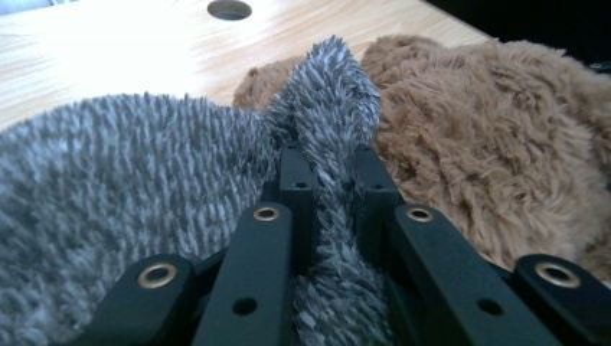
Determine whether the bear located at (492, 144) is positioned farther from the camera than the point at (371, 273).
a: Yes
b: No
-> a: Yes
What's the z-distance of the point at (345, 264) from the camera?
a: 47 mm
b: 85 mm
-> b: 85 mm
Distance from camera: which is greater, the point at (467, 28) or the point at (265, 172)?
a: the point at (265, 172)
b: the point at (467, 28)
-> b: the point at (467, 28)
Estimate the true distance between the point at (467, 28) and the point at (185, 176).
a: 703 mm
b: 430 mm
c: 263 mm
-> b: 430 mm
